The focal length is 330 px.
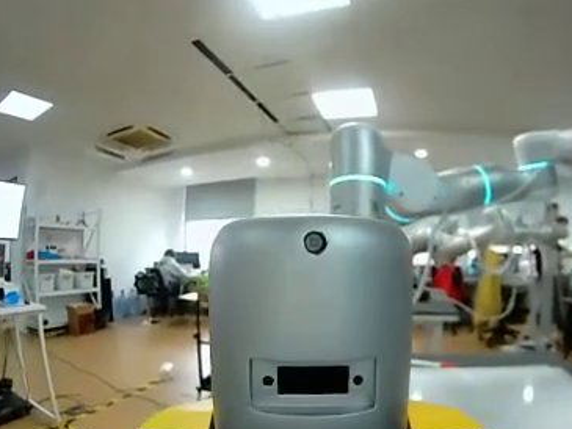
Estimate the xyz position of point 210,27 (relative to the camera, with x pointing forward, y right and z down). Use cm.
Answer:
(209.6, -56.3, -136.9)

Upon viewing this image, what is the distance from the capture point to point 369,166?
0.544 metres

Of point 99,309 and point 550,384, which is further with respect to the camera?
point 99,309

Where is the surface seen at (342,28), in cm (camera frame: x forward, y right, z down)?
(214.5, 37.4, -137.9)

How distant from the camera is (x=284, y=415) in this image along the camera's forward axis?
6.2cm

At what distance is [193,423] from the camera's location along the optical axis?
0.257ft

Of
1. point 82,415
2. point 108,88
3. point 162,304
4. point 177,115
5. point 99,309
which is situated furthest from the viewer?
point 162,304

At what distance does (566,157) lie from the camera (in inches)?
21.39

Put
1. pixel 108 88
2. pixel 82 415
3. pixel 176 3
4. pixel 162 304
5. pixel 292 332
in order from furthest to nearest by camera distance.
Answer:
pixel 162 304
pixel 108 88
pixel 176 3
pixel 82 415
pixel 292 332

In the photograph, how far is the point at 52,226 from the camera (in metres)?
3.647

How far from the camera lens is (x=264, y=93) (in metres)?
3.156

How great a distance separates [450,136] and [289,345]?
4322 mm

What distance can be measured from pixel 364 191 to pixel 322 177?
496.6 cm

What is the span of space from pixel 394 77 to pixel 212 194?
3.957 m

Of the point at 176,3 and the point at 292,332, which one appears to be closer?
the point at 292,332

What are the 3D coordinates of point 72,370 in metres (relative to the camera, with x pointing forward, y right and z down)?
(2.288, -1.961, 1.294)

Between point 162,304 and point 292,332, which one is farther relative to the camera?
point 162,304

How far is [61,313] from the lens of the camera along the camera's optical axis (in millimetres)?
3645

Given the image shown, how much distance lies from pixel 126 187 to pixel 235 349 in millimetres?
5733

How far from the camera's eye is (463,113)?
10.519ft

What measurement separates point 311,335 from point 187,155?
16.003 feet

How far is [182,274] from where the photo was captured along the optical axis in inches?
191.47

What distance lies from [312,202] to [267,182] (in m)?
0.869
